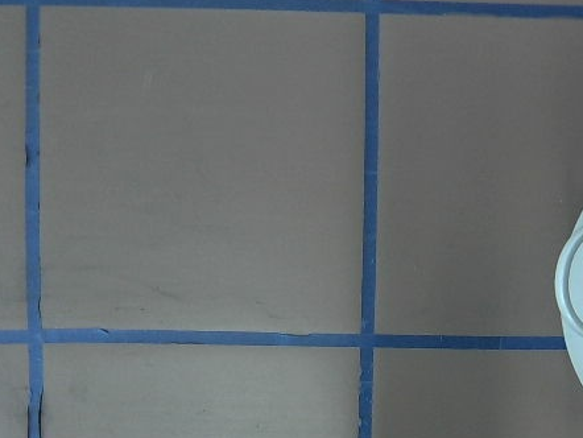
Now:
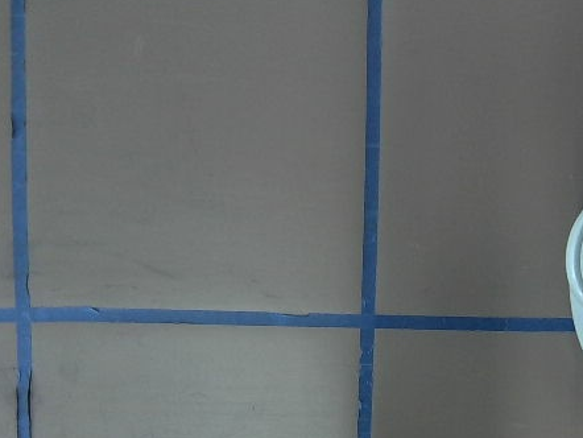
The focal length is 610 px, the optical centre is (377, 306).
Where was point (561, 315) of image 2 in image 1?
[554, 334]
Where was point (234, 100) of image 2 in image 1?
[238, 131]
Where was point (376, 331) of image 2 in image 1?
[375, 350]
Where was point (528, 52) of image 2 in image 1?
[519, 83]
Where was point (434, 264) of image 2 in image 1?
[431, 286]
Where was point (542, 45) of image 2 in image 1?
[532, 77]
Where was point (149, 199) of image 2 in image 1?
[157, 225]
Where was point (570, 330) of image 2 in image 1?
[562, 348]
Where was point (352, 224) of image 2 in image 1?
[352, 248]
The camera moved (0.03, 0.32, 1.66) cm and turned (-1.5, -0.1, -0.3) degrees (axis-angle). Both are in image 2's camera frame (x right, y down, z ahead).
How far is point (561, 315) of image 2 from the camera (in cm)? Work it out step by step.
Same point in image 1: (554, 334)
Lens distortion: small
Corrected for the turn = (554, 334) rotated by (1.5, 0.1, 0.3) degrees = (555, 319)
Disparity in x = 555 - 561 = -6 px, too small to triangulate
Depth by eye ≈ 42.9 cm
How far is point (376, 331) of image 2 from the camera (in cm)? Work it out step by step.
Same point in image 1: (375, 350)
Lens distortion: small
Corrected for the turn = (375, 350) rotated by (1.5, 0.1, 0.3) degrees = (376, 334)
Disparity in y = 334 - 331 = 3 px, too small to triangulate
Depth by eye ≈ 42.7 cm
